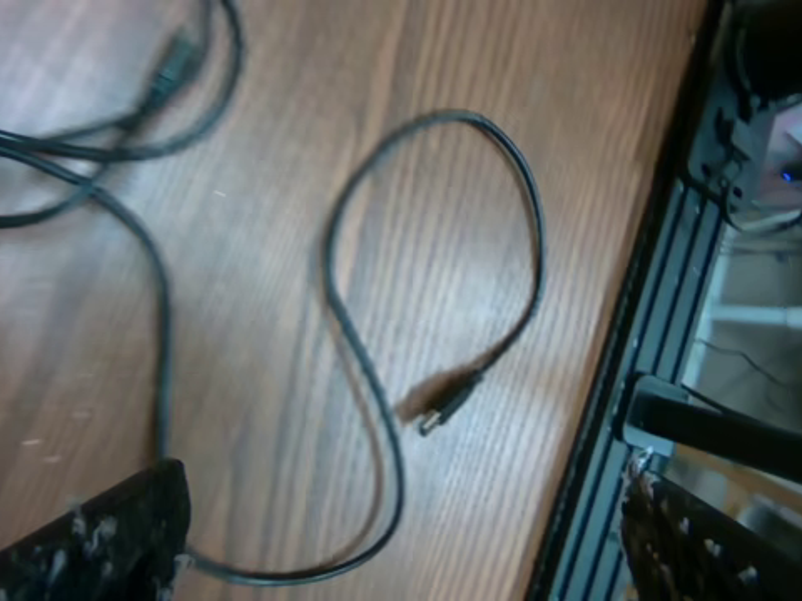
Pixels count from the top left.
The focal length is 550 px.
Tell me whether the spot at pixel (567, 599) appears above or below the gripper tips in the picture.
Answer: below
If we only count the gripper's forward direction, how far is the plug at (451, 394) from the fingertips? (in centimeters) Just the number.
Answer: 17.5
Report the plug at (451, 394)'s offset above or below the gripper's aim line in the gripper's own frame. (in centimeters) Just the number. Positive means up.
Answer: -10.6
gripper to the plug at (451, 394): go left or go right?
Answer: right
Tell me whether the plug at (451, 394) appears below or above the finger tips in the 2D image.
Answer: above
